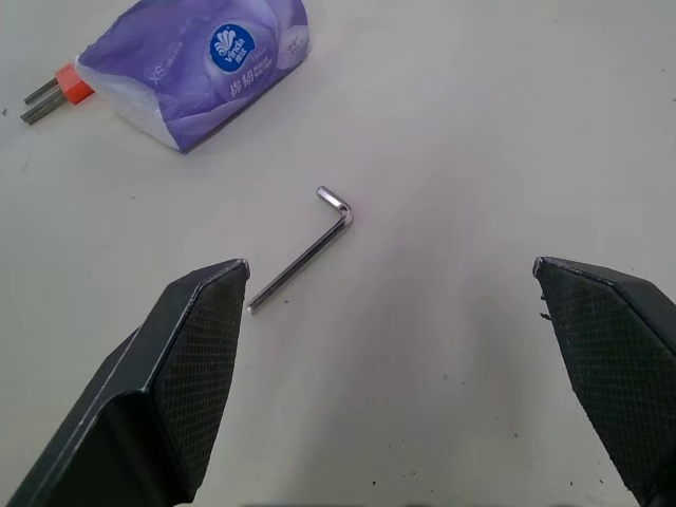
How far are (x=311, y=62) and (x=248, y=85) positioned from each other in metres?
0.047

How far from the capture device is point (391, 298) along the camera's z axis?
168 mm

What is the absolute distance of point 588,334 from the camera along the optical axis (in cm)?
8.0

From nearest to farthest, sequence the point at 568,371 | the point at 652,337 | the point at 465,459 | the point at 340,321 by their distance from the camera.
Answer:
1. the point at 652,337
2. the point at 568,371
3. the point at 465,459
4. the point at 340,321

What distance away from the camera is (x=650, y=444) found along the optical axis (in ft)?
0.211

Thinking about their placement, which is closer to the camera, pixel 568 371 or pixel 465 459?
pixel 568 371

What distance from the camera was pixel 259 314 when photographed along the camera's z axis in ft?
0.575

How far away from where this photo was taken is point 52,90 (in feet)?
1.031

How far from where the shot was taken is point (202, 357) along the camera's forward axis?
72 mm

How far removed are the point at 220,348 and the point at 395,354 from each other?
88 millimetres

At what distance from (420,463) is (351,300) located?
6.5 centimetres

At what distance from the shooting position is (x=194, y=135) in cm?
24.1

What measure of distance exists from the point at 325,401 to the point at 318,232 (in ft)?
0.257

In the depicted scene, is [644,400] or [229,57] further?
[229,57]

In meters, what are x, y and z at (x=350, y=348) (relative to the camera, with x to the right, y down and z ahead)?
(0.006, 0.036, 0.159)

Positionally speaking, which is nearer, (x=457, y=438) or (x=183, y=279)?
(x=183, y=279)

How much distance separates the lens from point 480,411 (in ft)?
0.436

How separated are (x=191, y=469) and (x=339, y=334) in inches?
3.98

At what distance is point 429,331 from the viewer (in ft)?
0.511

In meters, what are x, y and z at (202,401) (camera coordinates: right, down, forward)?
(-0.022, 0.025, 0.071)

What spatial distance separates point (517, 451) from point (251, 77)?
0.232 m

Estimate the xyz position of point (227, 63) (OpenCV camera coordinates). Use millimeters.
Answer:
(-61, -108, 238)

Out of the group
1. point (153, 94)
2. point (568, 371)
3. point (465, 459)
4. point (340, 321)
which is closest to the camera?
point (568, 371)
